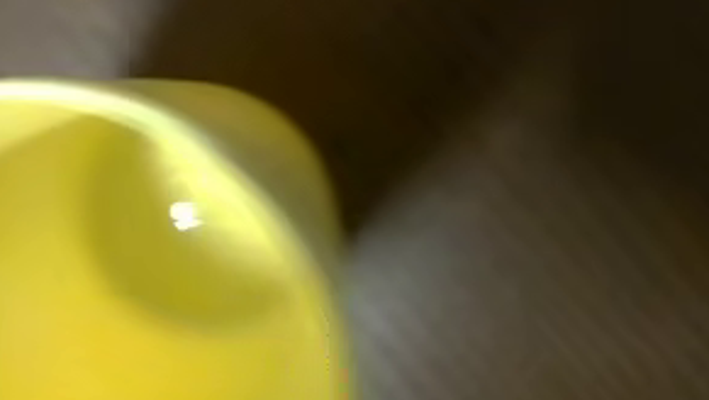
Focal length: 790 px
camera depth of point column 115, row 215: 0.16 m.
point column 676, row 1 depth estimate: 0.15 m.
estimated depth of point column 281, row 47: 0.16 m.
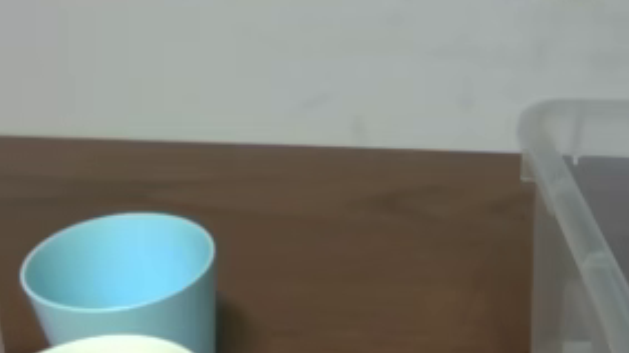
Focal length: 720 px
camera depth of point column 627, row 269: 0.34 m.
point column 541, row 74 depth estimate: 0.57 m.
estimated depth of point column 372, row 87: 0.60 m.
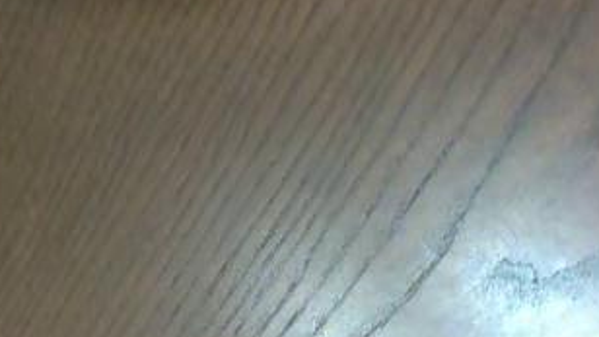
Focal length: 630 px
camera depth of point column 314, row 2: 0.18 m.
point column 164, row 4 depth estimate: 0.18 m.
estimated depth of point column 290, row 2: 0.18 m.
